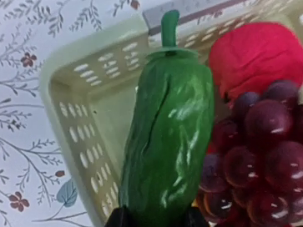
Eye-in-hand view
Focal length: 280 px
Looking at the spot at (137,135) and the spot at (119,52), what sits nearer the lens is the spot at (137,135).
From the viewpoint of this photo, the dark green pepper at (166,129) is 8 cm away.
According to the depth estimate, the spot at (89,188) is 16 cm from the camera.
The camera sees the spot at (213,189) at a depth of 15 cm.
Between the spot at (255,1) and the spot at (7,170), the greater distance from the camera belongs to the spot at (7,170).
